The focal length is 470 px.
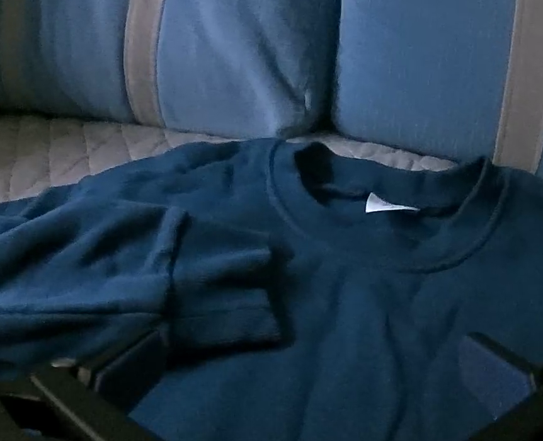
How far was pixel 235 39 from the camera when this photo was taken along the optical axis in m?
0.414

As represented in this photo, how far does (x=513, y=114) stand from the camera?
1.151ft

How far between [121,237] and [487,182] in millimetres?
242

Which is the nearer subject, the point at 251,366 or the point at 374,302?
the point at 251,366

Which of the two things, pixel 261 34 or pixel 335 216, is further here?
pixel 261 34

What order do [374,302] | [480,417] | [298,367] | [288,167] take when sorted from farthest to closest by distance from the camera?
1. [288,167]
2. [374,302]
3. [298,367]
4. [480,417]

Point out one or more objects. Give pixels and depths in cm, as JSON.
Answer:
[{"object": "grey bed cover", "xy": [34, 156], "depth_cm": 46.8}, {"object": "blue sweatshirt", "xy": [380, 301], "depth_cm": 26.2}]

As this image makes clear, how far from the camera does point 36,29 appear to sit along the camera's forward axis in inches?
18.56

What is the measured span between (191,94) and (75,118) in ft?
0.592

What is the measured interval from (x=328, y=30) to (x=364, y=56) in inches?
1.74

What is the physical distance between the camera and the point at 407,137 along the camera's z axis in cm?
40.8

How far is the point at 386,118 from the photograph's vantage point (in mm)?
410

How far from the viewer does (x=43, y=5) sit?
0.460 metres

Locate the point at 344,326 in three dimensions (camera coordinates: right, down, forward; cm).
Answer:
(3.9, 5.7, 24.7)

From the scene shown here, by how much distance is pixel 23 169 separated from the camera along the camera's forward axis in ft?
1.460

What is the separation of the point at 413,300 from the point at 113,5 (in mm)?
410

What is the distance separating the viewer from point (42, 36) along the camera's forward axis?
473 millimetres

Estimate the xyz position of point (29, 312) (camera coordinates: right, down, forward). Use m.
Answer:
(-0.130, 0.048, 0.224)
